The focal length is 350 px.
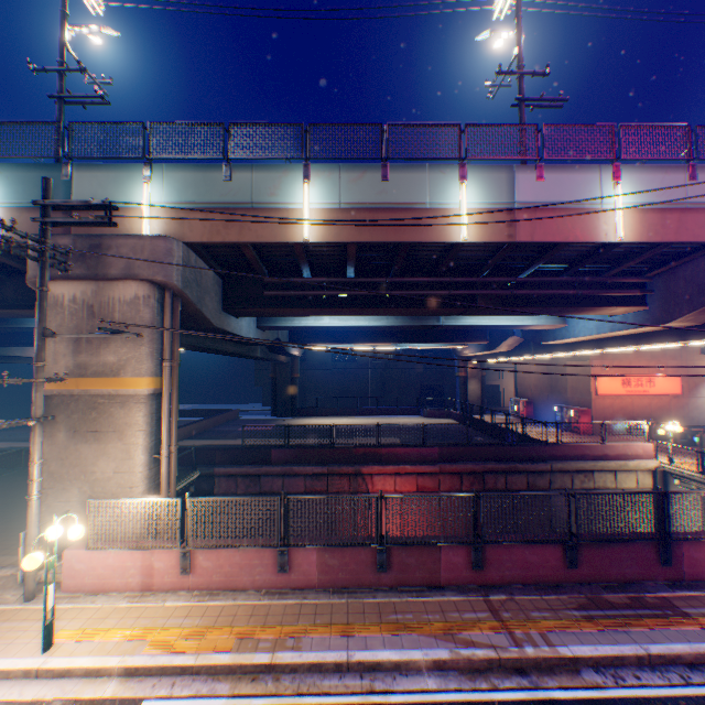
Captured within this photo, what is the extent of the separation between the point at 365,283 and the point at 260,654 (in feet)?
39.1

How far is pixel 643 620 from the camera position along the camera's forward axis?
7.30 metres

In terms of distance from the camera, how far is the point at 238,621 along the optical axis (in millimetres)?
7375

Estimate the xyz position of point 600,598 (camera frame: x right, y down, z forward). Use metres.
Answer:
(5.66, 5.61, 8.03)

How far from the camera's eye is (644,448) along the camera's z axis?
19562 millimetres

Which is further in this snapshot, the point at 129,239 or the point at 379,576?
the point at 129,239

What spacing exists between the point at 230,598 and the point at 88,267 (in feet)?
31.7

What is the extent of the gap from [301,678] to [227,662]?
1359 mm

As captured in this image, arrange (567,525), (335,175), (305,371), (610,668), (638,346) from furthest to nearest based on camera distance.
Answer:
(305,371) → (638,346) → (335,175) → (567,525) → (610,668)

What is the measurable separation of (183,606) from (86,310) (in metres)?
8.26

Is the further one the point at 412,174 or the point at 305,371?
the point at 305,371

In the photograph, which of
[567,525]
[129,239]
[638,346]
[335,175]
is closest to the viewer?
[567,525]

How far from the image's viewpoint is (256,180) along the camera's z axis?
11227 millimetres

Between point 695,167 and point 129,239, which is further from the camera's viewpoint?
point 695,167

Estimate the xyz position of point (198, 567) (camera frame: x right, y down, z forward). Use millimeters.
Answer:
(-3682, 5160, 8445)

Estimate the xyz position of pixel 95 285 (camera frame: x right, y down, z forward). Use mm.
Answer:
(-7462, -1933, 10227)

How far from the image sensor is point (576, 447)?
64.0 ft

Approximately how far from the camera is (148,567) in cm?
843

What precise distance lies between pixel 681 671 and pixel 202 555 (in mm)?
9767

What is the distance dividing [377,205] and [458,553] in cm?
1013

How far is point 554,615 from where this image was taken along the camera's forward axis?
750 cm

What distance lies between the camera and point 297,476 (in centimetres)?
1894

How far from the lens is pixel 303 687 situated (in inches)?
238
